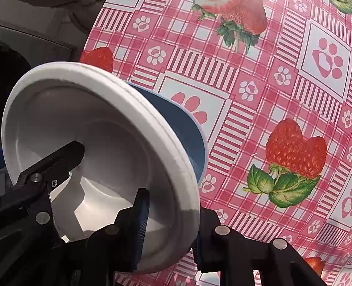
- Between the spot at pixel (x=202, y=145) and the white bowl located at (x=102, y=135), which is further from where the shot was taken?
- My answer is the spot at pixel (x=202, y=145).
- Which lies at a shorter distance from the camera: the spot at pixel (x=100, y=140) or the spot at pixel (x=251, y=163)?
- Closer: the spot at pixel (x=100, y=140)
- Is the spot at pixel (x=189, y=266) farther from the camera than the spot at pixel (x=113, y=156), or is it the other way around?
- The spot at pixel (x=189, y=266) is further.
